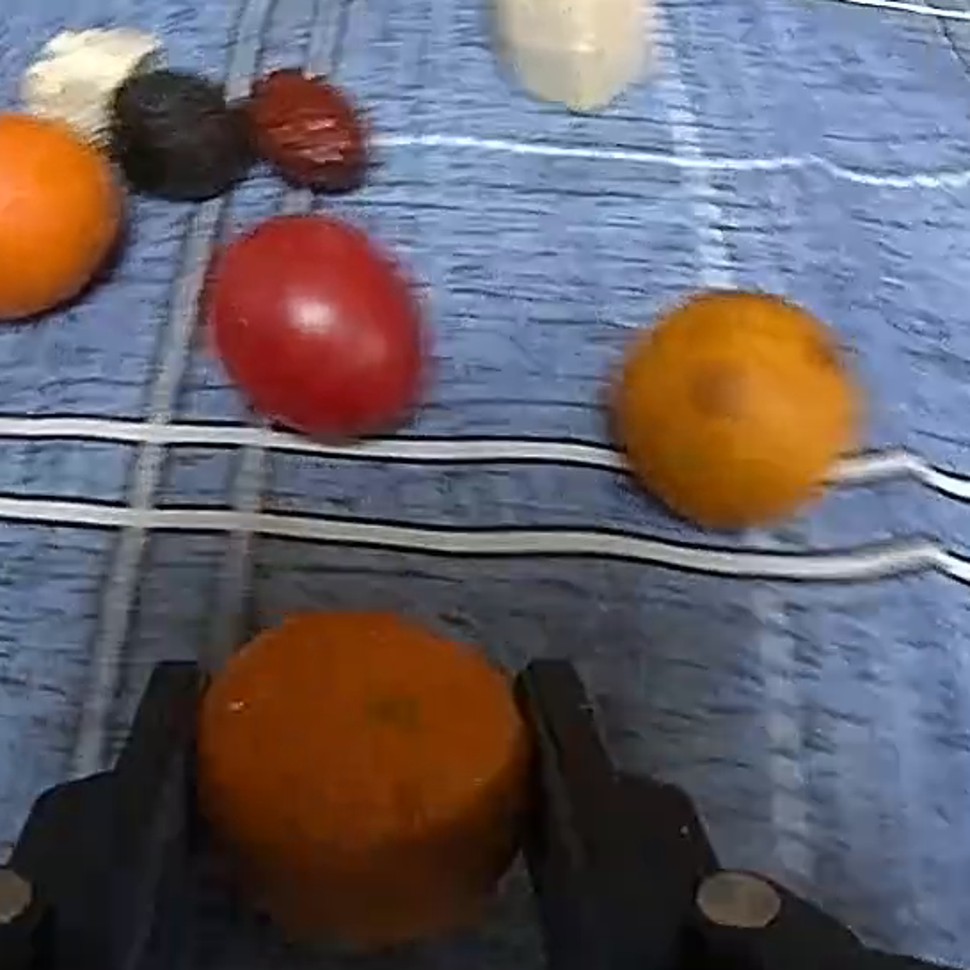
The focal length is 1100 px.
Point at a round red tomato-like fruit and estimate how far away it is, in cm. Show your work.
Pixel: (313, 311)
Edges: (294, 215), (338, 438)
Size in pixels = sqrt((338 - 294)^2 + (438 - 215)^2) = 227 px
Actual size: about 2.9 cm
Depth = focal length * actual size / size in pixels = 1100 * 2.9 / 227 = 14.1 cm
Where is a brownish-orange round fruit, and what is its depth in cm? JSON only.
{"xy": [363, 752], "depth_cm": 9.4}
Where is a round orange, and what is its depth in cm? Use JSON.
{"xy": [738, 407], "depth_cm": 11.7}
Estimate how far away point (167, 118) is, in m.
0.168
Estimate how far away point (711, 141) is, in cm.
17.9
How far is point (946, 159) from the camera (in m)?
0.173
